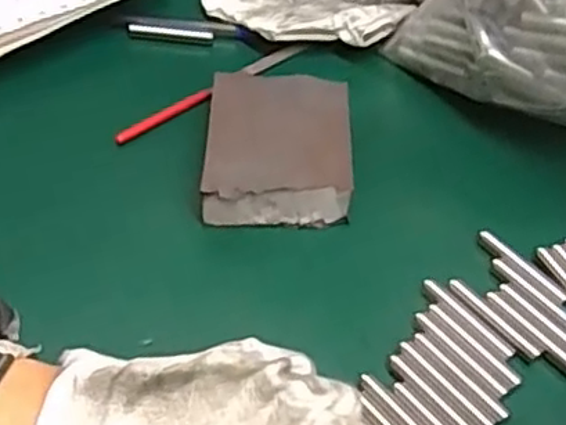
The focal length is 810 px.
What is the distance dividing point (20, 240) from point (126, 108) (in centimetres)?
10.3

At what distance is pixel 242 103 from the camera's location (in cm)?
39.8

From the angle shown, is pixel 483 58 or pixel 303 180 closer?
pixel 303 180

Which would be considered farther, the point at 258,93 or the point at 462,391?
the point at 258,93

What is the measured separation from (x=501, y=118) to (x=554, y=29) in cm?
9.0

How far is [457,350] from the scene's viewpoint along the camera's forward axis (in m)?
0.34

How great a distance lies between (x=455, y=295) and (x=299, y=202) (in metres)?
0.08

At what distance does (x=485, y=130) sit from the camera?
1.530 ft

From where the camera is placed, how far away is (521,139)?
46.3 cm

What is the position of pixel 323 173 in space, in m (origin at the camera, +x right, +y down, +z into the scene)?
(0.018, -0.018, 0.371)

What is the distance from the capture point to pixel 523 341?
347 millimetres

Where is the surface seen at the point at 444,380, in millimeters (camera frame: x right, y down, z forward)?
(65, 68, 331)

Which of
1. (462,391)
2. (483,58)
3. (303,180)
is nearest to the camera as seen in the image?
(462,391)

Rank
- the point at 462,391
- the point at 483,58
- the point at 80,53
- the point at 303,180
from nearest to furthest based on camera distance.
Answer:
the point at 462,391
the point at 303,180
the point at 483,58
the point at 80,53

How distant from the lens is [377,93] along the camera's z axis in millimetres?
470

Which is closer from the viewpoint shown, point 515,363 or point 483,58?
point 515,363

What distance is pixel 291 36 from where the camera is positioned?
0.46 m

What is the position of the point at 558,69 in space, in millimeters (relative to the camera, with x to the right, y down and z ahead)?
(130, -67, 387)

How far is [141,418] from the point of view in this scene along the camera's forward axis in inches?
9.89

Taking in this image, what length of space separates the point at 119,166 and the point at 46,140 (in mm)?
45

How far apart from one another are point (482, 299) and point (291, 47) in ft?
0.62

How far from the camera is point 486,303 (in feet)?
1.18

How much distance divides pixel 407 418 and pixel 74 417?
134 mm
